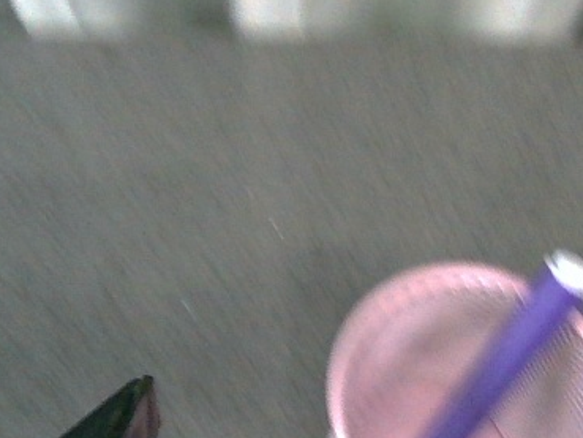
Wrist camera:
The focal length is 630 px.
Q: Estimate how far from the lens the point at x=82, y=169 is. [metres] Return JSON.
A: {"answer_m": 0.356}
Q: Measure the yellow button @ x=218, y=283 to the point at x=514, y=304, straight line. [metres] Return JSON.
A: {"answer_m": null}
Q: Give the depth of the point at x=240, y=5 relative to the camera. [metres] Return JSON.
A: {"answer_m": 0.443}
